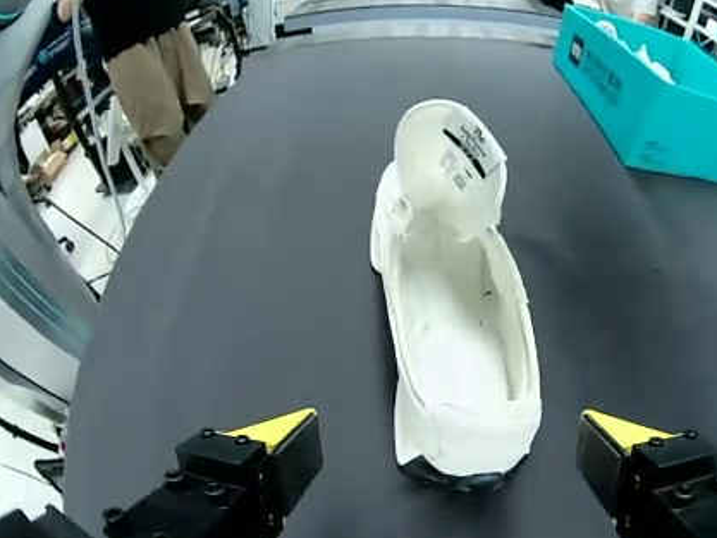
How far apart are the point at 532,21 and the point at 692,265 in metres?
1.096

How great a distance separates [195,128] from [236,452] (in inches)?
24.51

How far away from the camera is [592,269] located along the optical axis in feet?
0.927

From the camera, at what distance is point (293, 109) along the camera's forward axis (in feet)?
1.734

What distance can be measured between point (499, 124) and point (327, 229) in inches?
10.88

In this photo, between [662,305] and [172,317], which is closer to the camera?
[662,305]

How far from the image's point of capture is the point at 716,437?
162 millimetres

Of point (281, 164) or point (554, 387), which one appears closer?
point (554, 387)

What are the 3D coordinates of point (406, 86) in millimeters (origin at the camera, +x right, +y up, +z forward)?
(63, 293, 528)

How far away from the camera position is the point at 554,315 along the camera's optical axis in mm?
263

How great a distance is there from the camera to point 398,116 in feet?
1.546

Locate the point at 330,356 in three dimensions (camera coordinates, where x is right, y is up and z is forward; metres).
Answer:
(-0.023, -0.067, 0.277)

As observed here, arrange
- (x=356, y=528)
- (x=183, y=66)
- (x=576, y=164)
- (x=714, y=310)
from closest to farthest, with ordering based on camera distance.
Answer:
(x=356, y=528)
(x=714, y=310)
(x=576, y=164)
(x=183, y=66)

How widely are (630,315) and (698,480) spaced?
0.854 ft

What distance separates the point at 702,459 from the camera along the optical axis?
45 millimetres

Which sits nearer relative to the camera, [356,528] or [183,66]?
[356,528]

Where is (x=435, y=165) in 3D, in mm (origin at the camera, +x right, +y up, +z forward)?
(43, 60, 201)

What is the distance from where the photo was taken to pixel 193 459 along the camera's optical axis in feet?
0.245

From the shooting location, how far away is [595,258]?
11.34 inches

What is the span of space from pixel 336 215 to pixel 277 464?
298 millimetres

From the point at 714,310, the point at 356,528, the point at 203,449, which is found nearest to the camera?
the point at 203,449

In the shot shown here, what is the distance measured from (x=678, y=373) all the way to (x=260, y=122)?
2.009 feet

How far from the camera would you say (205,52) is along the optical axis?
2.388 m
